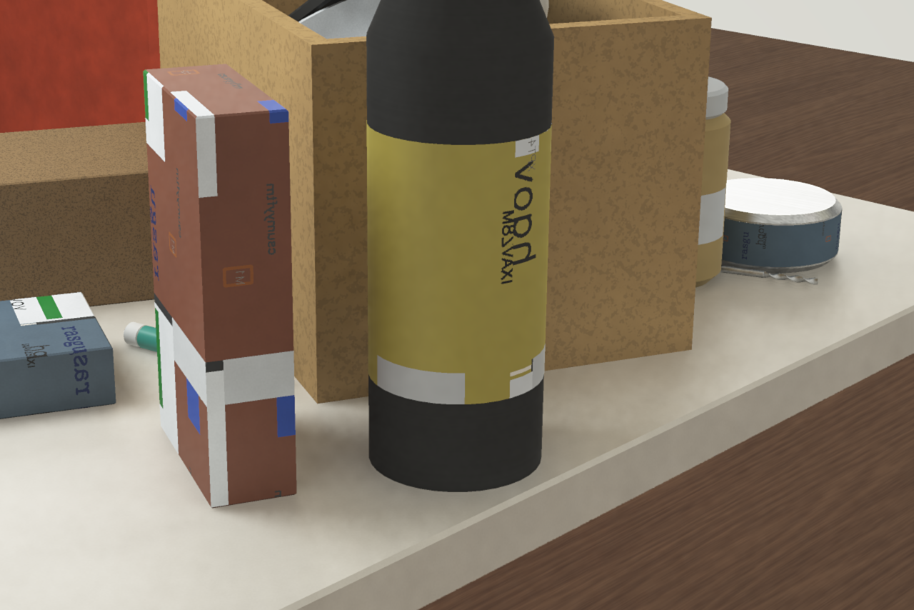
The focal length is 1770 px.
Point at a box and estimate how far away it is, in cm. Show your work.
Pixel: (223, 279)
Edges: (214, 65), (236, 503)
Apparent size = √((236 − 214)² + (503 − 65)²) = 439 px
Real size ≈ 18.4 cm
Depth = focal length × real size / apparent size = 1770 × 18.4 / 439 = 74.2 cm
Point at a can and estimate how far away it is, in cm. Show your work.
Pixel: (779, 226)
Edges: (724, 222), (840, 230)
Apparent size = √((840 − 724)² + (230 − 222)²) = 116 px
Real size ≈ 6.9 cm
Depth = focal length × real size / apparent size = 1770 × 6.9 / 116 = 105.3 cm
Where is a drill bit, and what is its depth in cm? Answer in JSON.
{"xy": [766, 274], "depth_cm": 100.6}
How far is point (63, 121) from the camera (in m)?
2.266
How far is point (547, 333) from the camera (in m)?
0.864
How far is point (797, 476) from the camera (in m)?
2.763
